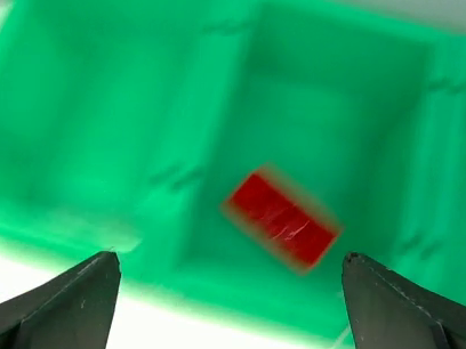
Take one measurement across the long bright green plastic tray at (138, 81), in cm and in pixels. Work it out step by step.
Real span ~ 17.8 cm
Opposite edges: (249, 321), (334, 4)
Span in the image = sqrt((334 - 249)**2 + (321 - 4)**2) = 328 px
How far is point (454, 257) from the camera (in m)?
0.286
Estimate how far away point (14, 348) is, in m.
0.081
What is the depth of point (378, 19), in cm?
24.4
